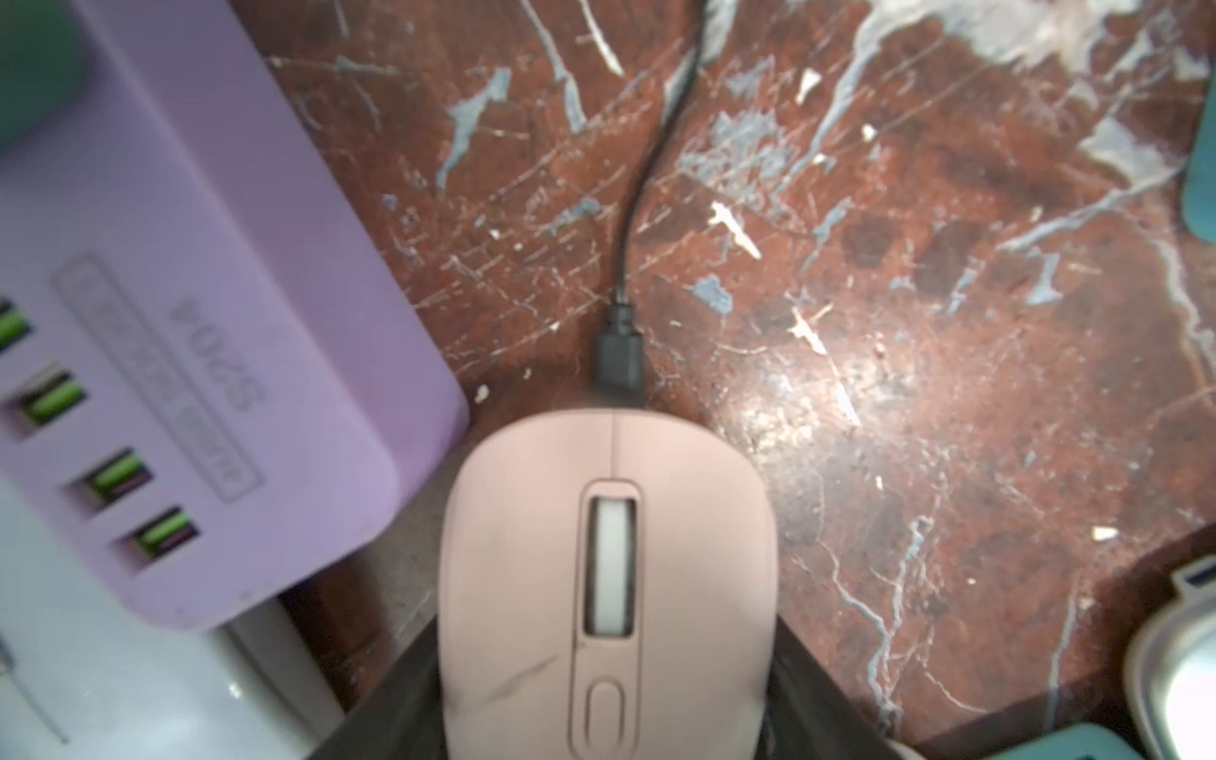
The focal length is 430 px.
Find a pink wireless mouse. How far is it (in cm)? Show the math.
Position in the image: (610, 555)
Endpoints: (439, 584), (777, 584)
Apparent size = 777 - 439 = 338 px
Actual size ≈ 5.4 cm
Depth = focal length × actual size / apparent size = 430 × 5.4 / 338 = 6.9 cm
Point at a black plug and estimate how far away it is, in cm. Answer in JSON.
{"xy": [618, 341], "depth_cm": 8.0}
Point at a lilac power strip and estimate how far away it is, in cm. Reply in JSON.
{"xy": [234, 410], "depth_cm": 5.7}
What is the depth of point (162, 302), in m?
0.053
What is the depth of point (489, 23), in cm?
7.3
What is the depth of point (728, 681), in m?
0.066
